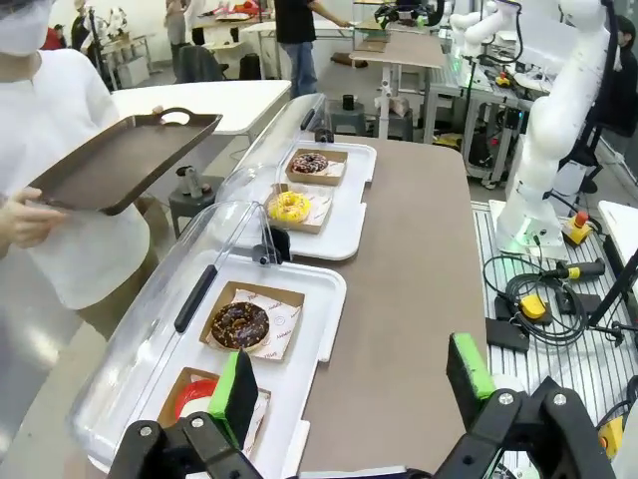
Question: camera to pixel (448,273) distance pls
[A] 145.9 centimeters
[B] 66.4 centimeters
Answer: B

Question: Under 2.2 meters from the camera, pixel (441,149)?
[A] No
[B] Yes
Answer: B

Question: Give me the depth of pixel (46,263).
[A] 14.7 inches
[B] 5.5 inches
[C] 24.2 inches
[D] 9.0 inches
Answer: C

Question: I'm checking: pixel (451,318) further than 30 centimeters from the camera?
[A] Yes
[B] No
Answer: A

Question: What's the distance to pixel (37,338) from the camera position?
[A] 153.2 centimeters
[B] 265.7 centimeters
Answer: A

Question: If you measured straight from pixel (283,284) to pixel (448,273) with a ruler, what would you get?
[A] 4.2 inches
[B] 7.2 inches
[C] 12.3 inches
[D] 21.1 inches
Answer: C

